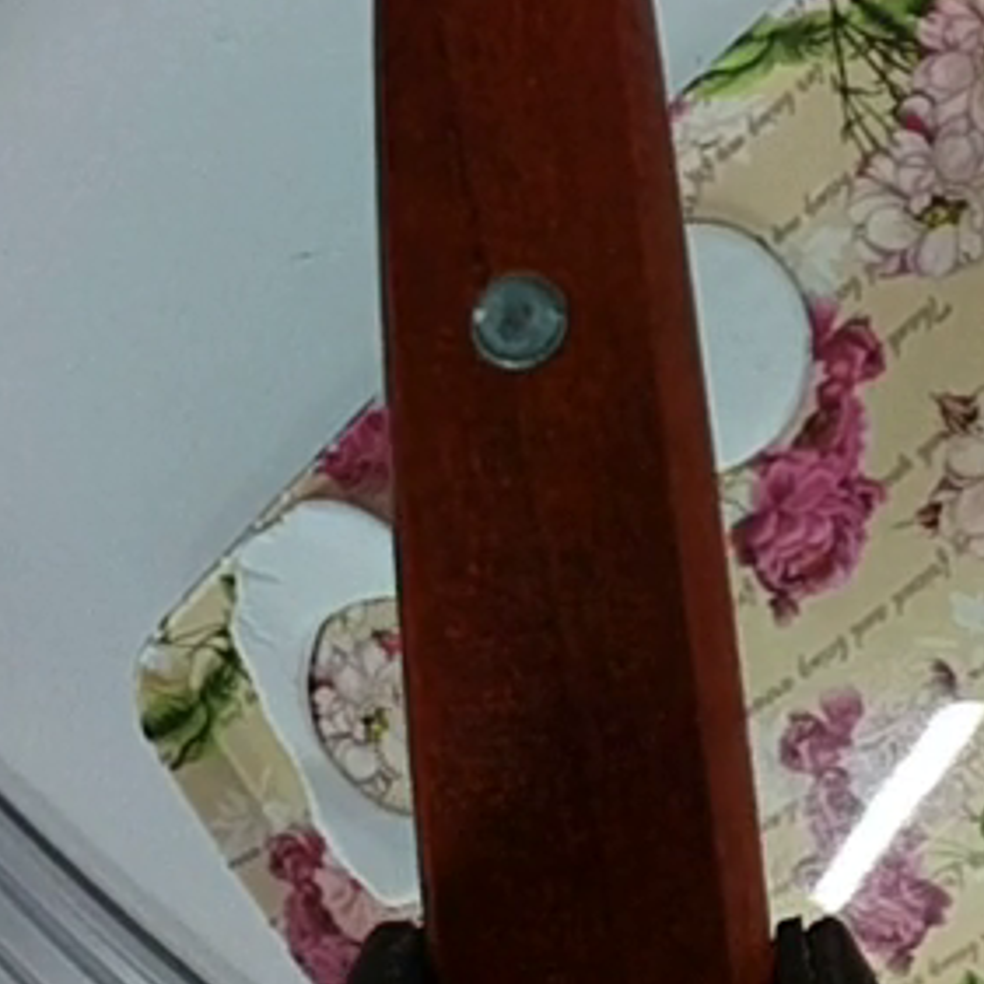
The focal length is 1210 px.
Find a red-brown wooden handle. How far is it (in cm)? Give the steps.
Pixel: (597, 919)
Edges: (398, 530), (714, 493)
Apparent size = sqrt((714 - 398)^2 + (530 - 493)^2) = 318 px
Real size: about 2.2 cm
Distance = focal length * real size / apparent size = 1210 * 2.2 / 318 = 8.4 cm
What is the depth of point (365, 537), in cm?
28.0
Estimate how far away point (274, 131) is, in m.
0.32
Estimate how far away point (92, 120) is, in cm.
34.5
